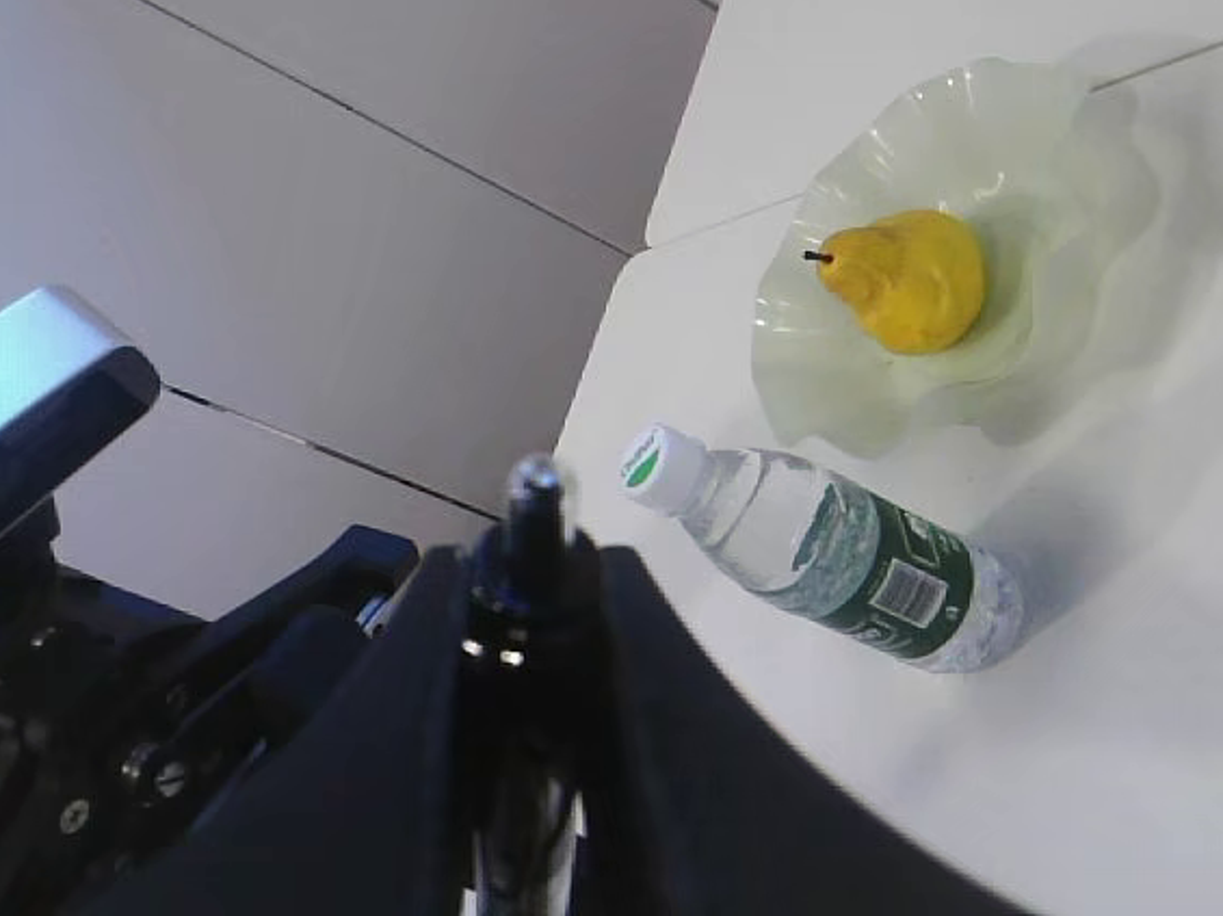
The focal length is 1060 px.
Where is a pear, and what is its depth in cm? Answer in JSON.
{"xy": [901, 278], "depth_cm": 51.9}
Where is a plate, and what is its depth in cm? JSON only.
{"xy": [1050, 137], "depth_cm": 51.5}
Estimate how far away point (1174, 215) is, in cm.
46.7
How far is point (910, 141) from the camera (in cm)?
58.9
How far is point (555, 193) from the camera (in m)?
1.481
